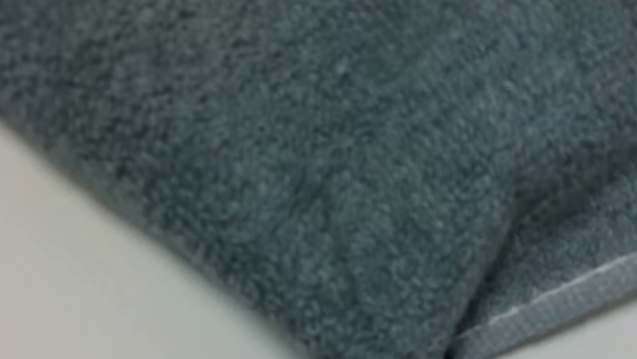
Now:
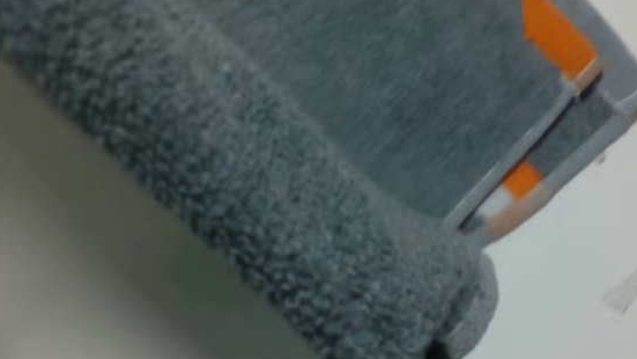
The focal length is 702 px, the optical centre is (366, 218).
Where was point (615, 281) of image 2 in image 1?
out of view
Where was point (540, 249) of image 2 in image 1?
out of view
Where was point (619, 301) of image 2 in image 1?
out of view
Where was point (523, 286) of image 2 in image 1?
out of view
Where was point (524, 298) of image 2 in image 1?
out of view
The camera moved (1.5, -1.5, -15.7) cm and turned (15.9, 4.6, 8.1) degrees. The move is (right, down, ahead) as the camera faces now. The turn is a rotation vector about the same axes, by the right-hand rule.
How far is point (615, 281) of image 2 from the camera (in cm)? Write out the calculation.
Same point in image 1: out of view, so can't triangulate
Estimated depth ≈ 29.0 cm
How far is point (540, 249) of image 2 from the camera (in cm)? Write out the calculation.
Same point in image 1: out of view, so can't triangulate
Estimated depth ≈ 28.8 cm
